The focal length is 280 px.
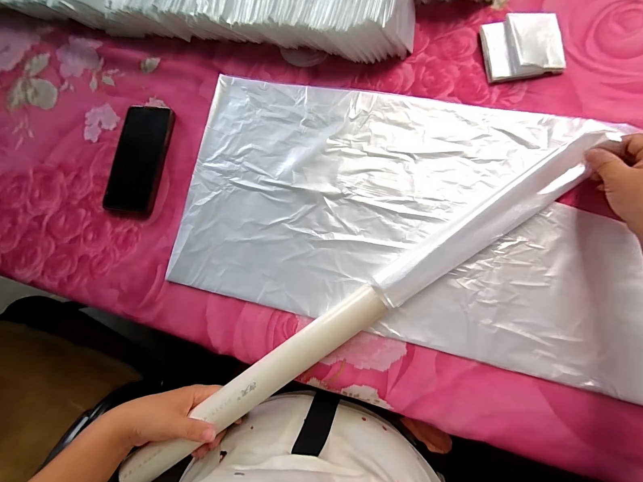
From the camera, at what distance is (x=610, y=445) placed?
287 mm

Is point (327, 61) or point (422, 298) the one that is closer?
point (422, 298)

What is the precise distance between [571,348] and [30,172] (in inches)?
29.81

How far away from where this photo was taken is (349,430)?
32.7 centimetres

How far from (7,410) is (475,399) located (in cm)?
87.4

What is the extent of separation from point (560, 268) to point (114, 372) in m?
0.791

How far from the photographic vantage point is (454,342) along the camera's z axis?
12.46 inches

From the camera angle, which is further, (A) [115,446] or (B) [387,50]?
(B) [387,50]

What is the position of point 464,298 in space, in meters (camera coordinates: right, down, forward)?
(0.167, 0.067, 0.323)

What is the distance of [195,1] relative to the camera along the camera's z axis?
1.257 ft

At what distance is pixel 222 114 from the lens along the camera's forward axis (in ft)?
1.313

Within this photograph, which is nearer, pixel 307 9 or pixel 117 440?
pixel 117 440

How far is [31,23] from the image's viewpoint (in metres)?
0.457

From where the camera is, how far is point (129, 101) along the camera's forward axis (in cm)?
42.9

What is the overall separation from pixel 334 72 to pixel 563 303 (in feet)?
1.334

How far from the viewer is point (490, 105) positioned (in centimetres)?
35.4

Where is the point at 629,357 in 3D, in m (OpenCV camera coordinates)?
(0.322, 0.121, 0.290)

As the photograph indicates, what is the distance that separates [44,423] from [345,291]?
2.587 ft

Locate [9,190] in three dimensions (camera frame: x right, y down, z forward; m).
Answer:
(-0.475, -0.077, 0.423)

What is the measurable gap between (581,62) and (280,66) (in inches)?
15.26

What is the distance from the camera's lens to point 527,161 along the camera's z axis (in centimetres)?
33.2
